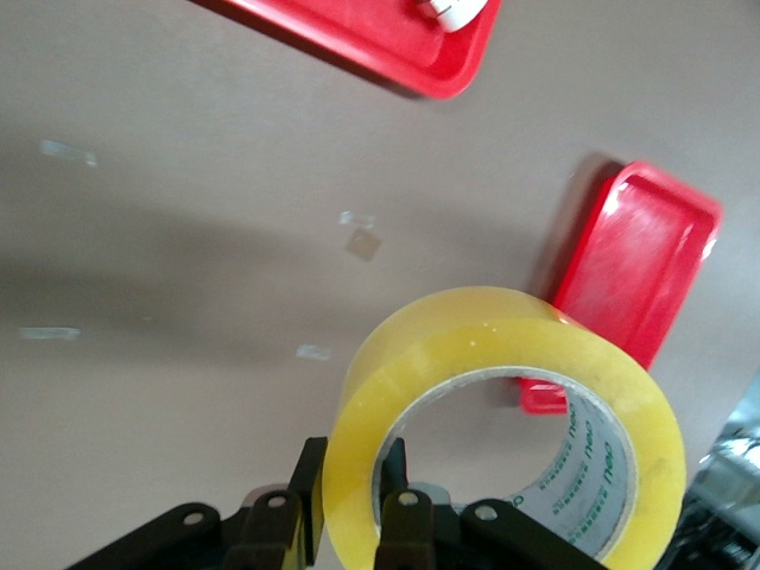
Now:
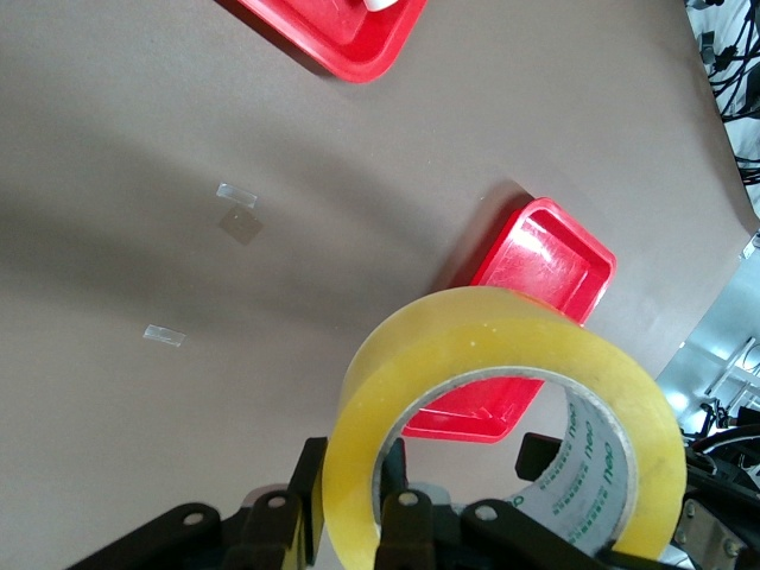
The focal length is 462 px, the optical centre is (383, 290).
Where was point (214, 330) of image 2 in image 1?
[352, 341]
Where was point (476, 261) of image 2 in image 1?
[575, 237]
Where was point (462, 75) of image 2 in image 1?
[537, 64]
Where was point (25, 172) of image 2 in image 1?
[198, 236]
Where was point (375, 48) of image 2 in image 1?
[458, 63]
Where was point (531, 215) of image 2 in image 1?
[624, 181]
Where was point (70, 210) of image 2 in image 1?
[232, 260]
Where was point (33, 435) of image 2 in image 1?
[226, 449]
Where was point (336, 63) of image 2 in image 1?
[425, 85]
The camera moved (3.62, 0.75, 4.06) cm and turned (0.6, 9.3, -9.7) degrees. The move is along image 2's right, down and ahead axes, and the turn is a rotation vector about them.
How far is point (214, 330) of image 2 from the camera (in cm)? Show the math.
Same point in image 1: (352, 341)
Lens distortion: small
With the camera's turn undone = (352, 341) rotated by (-0.6, -9.3, 9.7) degrees = (267, 335)
Disparity in x = 267 - 214 = 53 px
Pixels from centre = 267 - 383 = -116 px
Depth = (focal length * move right - pixels from centre * move ahead) / disparity = (462 * 3.62 - (-116) * 4.06) / 53 = (1672.44 - (-470.96)) / 53 = 2143.4 / 53 = 40.4 cm
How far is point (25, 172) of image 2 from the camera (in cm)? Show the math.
Same point in image 1: (198, 236)
Lens distortion: small
With the camera's turn undone = (198, 236) rotated by (-0.6, -9.3, 9.7) degrees = (118, 197)
Disparity in x = 118 - 25 = 93 px
Pixels from centre = 118 - 383 = -265 px
Depth = (focal length * move right - pixels from centre * move ahead) / disparity = (462 * 3.62 - (-265) * 4.06) / 93 = (1672.44 - (-1075.9)) / 93 = 2748.34 / 93 = 29.6 cm
